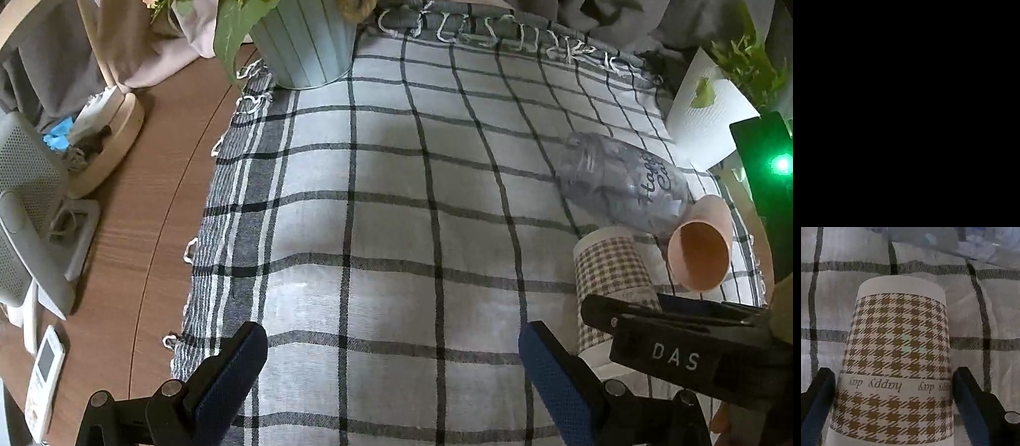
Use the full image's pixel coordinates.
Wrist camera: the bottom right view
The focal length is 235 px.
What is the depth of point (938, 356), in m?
0.105
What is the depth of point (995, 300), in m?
0.151
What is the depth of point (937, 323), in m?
0.112
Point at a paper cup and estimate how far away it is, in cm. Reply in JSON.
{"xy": [896, 366], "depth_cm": 9.7}
